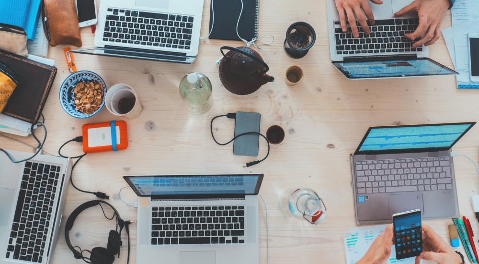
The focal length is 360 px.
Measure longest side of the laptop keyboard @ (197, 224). 261 millimeters
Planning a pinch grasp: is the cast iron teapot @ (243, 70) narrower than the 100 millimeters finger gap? No
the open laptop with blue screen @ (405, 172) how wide 302 millimeters
